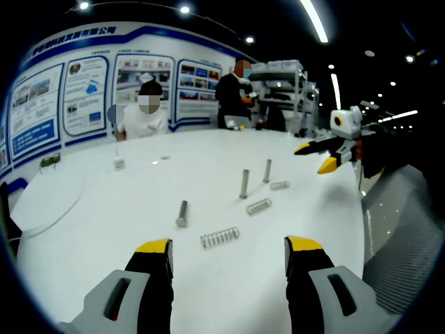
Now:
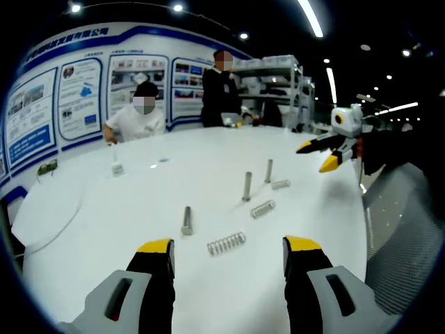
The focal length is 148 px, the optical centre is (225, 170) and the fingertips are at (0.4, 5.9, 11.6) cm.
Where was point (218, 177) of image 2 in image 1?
[217, 175]
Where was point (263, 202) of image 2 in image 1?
[259, 200]
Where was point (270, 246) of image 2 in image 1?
[264, 243]
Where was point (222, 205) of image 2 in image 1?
[218, 201]
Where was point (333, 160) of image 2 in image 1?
[332, 161]
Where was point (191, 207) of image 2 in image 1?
[188, 202]
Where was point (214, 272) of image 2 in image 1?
[209, 266]
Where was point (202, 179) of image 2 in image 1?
[201, 177]
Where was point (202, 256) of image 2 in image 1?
[197, 249]
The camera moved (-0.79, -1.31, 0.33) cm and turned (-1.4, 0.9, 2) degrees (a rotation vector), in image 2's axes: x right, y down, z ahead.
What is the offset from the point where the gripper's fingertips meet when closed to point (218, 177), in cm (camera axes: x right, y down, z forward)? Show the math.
In image 1: (217, 175)
Lens distortion: small
Without the rotation = (217, 175) rotated by (1.4, -0.9, -2) degrees = (215, 172)
Parallax in y = 172 - 177 = -5 px, too small to triangulate
Depth ~ 37.9 cm
Right of the camera ~ -1.8 cm
Down from the camera ~ 1.6 cm
From the fingertips = (right, down, depth) - fingertips = (-1.8, 1.6, 37.9) - (0.4, 5.9, 11.6) = (-2.2, -4.3, 26.3) cm
Between the fingers? no
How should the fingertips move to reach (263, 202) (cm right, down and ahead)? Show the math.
In image 1: (259, 200)
Lens distortion: small
Without the rotation = (259, 200) rotated by (1.4, -0.9, -2) degrees = (257, 195)
Parallax in y = 195 - 202 = -7 px, too small to triangulate
Depth ~ 27.9 cm
Right of the camera ~ 7.3 cm
Down from the camera ~ 6.3 cm
From the fingertips = (right, down, depth) - fingertips = (7.3, 6.3, 27.9) - (0.4, 5.9, 11.6) = (6.9, 0.4, 16.3) cm
Between the fingers? no
